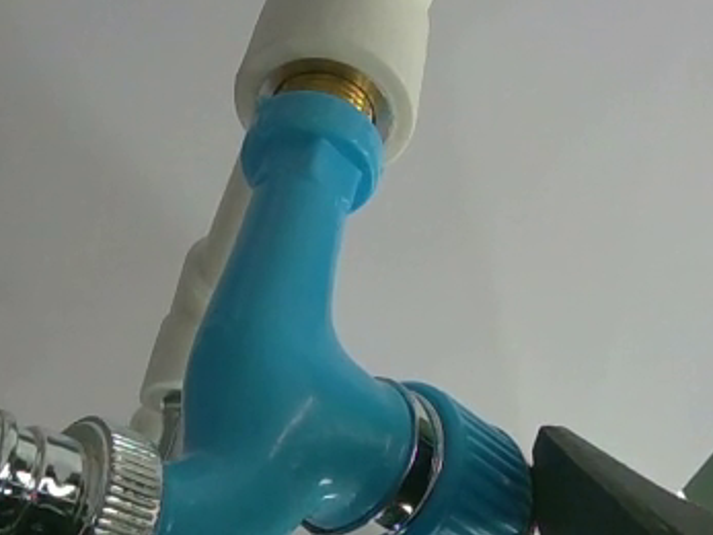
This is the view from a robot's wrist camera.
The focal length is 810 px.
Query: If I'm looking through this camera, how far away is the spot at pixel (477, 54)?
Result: 0.575 m.
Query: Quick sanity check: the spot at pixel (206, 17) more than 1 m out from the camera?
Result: No.
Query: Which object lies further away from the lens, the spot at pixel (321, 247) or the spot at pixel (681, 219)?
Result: The spot at pixel (681, 219).
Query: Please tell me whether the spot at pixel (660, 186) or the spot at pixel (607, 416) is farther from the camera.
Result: The spot at pixel (607, 416).
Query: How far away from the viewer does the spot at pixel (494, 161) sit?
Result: 0.620 m.
